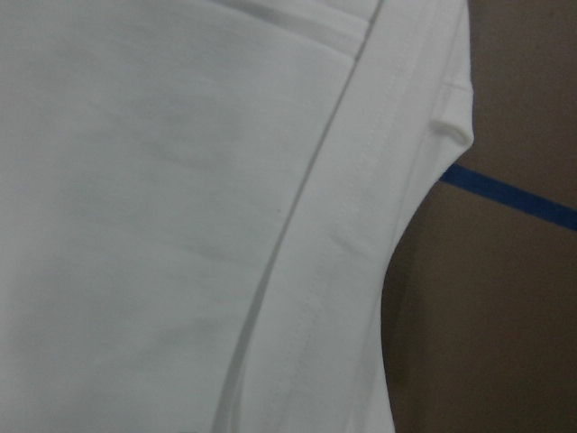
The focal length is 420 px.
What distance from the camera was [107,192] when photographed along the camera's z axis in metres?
0.16

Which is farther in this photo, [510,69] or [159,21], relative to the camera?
[510,69]

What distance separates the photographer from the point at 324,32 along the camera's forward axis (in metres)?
0.18

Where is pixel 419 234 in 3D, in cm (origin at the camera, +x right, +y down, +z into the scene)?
(5.6, 0.8, 18.1)

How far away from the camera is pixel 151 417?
153 mm

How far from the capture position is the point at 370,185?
176 mm

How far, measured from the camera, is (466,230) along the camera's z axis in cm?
18.5

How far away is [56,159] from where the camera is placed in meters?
0.16

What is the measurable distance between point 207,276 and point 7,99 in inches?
3.99

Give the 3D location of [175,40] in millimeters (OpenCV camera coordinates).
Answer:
(-47, -72, 171)

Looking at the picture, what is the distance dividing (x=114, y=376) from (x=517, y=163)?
19.3 centimetres

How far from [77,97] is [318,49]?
0.331ft

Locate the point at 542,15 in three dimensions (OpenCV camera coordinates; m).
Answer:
(0.125, -0.099, 0.206)

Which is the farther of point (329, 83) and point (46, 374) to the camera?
point (329, 83)

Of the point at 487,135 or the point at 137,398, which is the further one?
the point at 487,135

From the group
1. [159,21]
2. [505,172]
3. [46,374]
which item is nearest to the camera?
[46,374]

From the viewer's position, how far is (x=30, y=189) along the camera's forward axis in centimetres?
15.5

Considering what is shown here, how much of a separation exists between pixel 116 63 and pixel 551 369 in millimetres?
227

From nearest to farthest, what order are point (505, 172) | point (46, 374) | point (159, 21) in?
point (46, 374), point (159, 21), point (505, 172)

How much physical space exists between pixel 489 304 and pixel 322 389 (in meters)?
0.08

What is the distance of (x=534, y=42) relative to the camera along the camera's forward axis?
0.665ft

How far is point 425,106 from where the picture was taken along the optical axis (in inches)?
7.28

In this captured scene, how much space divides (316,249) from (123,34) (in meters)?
0.12
